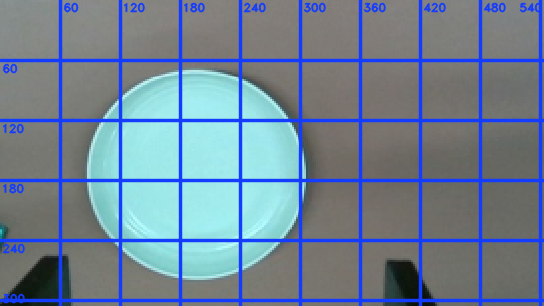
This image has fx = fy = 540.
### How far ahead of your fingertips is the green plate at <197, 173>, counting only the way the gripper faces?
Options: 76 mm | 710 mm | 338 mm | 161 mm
338 mm

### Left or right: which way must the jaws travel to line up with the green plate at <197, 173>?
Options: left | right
left

